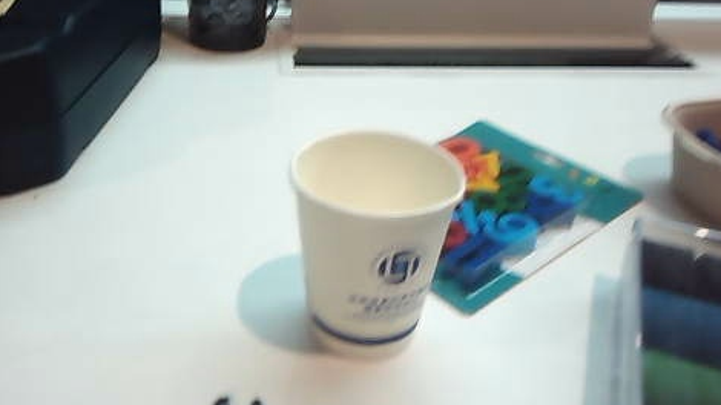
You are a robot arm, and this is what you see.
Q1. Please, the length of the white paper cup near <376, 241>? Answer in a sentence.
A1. The longest side of the white paper cup near <376, 241> is approximately 98 mm.

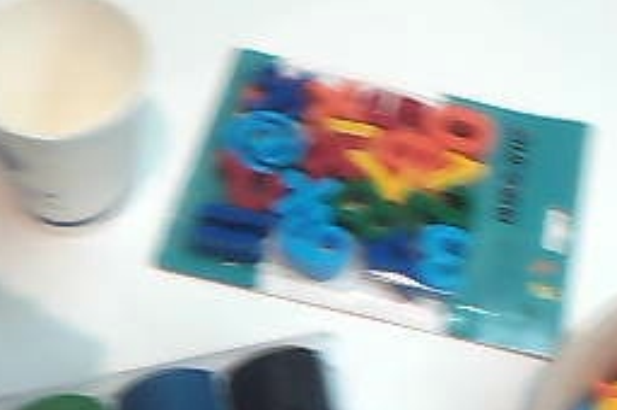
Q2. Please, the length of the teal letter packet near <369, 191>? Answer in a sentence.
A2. The longest side of the teal letter packet near <369, 191> is approximately 174 mm.

